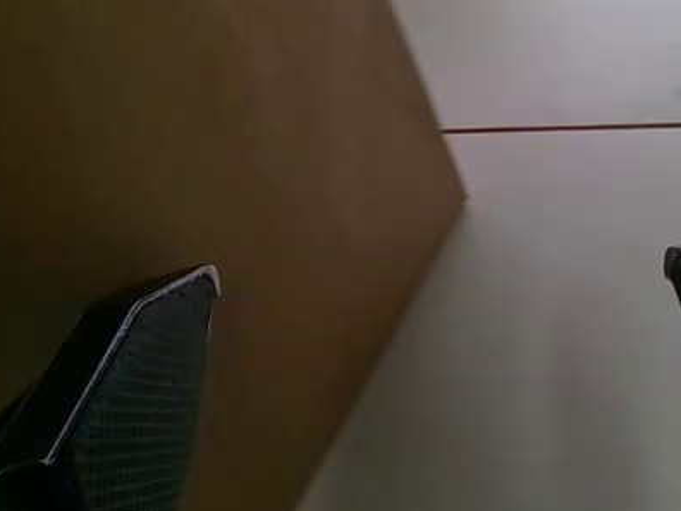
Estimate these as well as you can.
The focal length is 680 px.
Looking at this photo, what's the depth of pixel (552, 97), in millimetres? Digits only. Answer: 237
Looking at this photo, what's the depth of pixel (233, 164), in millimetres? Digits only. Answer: 115
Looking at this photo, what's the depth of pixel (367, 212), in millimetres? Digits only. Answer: 151
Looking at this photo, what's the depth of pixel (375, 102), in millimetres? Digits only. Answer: 146
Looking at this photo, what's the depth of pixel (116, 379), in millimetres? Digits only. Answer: 72
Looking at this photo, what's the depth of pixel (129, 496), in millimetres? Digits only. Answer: 73
